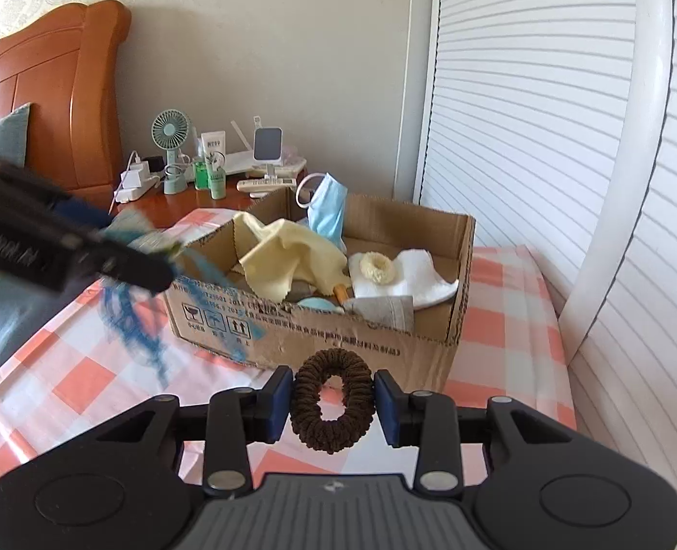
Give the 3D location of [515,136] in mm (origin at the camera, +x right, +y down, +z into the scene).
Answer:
(296, -234, 520)

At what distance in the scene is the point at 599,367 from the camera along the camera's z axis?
0.995 ft

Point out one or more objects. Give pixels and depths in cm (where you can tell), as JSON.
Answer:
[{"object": "pale hair tie", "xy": [377, 265]}, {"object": "brown fuzzy hair tie", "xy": [332, 399]}, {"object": "yellow cloth", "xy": [283, 256], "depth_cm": 34.3}, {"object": "wooden side table", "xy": [206, 201]}, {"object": "small green fan", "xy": [170, 140], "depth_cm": 77.8}, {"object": "white cloth", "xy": [413, 278], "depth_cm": 37.3}]

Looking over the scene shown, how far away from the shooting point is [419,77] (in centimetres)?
90.1

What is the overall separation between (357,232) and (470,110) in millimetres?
437

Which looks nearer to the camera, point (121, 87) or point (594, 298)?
point (594, 298)

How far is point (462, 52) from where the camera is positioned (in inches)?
26.30

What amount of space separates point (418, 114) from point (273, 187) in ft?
1.629

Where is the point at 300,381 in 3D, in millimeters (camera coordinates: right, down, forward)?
(-15, 41, 136)

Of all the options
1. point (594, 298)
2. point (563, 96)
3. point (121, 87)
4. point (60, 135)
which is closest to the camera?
point (594, 298)

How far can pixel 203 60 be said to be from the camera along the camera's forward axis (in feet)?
2.746

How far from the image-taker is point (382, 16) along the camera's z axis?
816 mm

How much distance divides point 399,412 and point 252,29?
1.048 m

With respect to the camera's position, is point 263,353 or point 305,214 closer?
point 263,353

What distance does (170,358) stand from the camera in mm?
306

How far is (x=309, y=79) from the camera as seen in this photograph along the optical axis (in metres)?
0.910

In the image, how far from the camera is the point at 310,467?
0.226 meters

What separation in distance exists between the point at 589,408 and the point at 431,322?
8.60 inches
